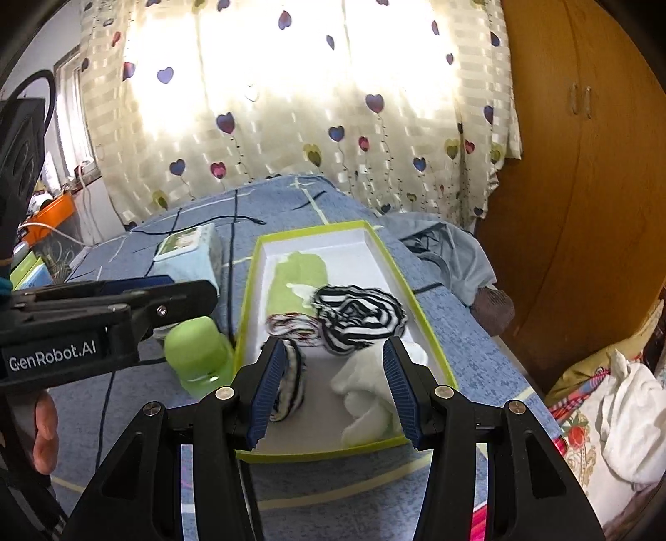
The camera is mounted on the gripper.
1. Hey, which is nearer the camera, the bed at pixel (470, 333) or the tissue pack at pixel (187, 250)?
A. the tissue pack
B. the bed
B. the bed
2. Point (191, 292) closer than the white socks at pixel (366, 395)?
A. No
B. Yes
B. Yes
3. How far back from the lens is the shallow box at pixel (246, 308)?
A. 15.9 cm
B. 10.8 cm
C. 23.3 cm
C. 23.3 cm
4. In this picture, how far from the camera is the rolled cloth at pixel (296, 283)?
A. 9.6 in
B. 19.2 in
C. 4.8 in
A. 9.6 in
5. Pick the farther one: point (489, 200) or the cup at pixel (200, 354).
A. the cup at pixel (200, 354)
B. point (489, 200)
B. point (489, 200)
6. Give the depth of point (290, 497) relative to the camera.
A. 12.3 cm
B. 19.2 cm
A. 12.3 cm
